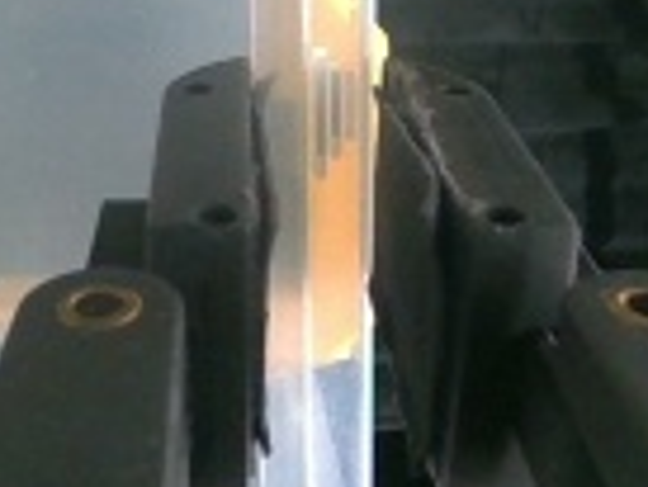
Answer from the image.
The depth of the spot at (484, 328) is 8 cm.
The z-distance from the camera to the spot at (603, 96) is 228 cm.
The depth of the spot at (49, 427) is 6 cm.
Looking through the camera, the spot at (78, 408) is about 6 cm away.
